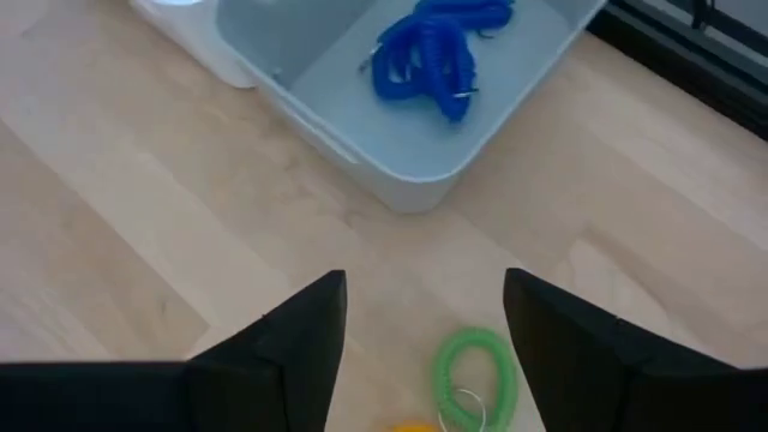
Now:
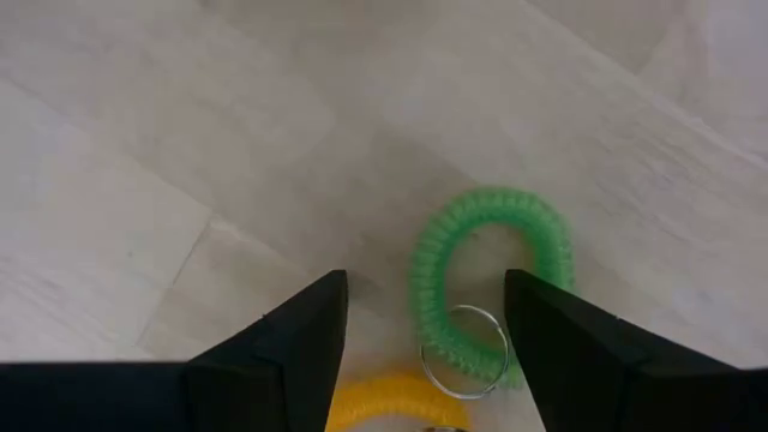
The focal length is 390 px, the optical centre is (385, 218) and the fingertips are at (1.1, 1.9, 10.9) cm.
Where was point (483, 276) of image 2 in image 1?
[471, 374]
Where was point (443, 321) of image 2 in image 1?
[450, 395]
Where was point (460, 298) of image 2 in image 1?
[459, 386]
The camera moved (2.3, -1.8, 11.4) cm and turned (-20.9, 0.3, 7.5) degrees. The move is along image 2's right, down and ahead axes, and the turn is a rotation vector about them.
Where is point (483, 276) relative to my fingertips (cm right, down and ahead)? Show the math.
Same point in image 1: (471, 374)
Lens distortion: small
Without the rotation = (471, 374) rotated by (20.9, -0.3, -7.5) degrees = (472, 213)
Disparity in y = 213 − 276 = -63 px
Pixels from centre = 213 − 218 = -5 px
Depth = (focal length × move down − pixels from centre × move ahead) ÷ disparity = (390 × (-1.8) − (-5) × 11.4) ÷ (-63) = (-702 − (-57)) ÷ (-63) = -645 ÷ (-63) = 10.2 cm
Right of the camera = (x − centre x) × depth ÷ focal length = (483 − 385) × 10.2 ÷ 390 = 2.6 cm
Down from the camera = (y − centre y) × depth ÷ focal length = (276 − 218) × 10.2 ÷ 390 = 1.5 cm
Offset = (right, down, depth) − fingertips = (2.6, 1.5, 10.2) − (1.1, 1.9, 10.9) = (1.5, -0.4, -0.7) cm
Between the fingers? yes
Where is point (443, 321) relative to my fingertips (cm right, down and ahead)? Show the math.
Same point in image 1: (450, 395)
Lens distortion: small
Without the rotation = (450, 395) rotated by (20.9, -0.3, -7.5) degrees = (454, 233)
Disparity in y = 233 − 321 = -88 px
Pixels from centre = 233 − 218 = 15 px
Depth = (focal length × move down − pixels from centre × move ahead) ÷ disparity = (390 × (-1.8) − 15 × 11.4) ÷ (-88) = (-702 − 171) ÷ (-88) = -873 ÷ (-88) = 9.9 cm
Right of the camera = (x − centre x) × depth ÷ focal length = (443 − 385) × 9.9 ÷ 390 = 1.5 cm
Down from the camera = (y − centre y) × depth ÷ focal length = (321 − 218) × 9.9 ÷ 390 = 2.6 cm
Offset = (right, down, depth) − fingertips = (1.5, 2.6, 9.9) − (1.1, 1.9, 10.9) = (0.4, 0.7, -1.0) cm
Between the fingers? yes
